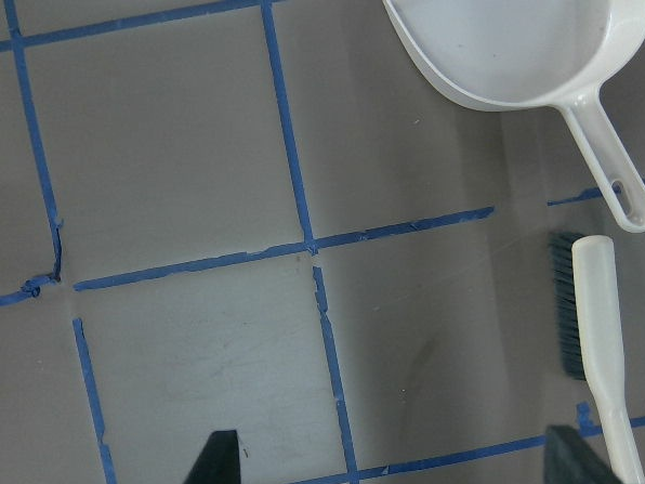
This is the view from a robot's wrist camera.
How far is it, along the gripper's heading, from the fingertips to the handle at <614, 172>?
Roughly 276 mm.
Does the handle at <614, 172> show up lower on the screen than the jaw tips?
No.
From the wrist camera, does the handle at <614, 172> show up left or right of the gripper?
Right, judging by the image.
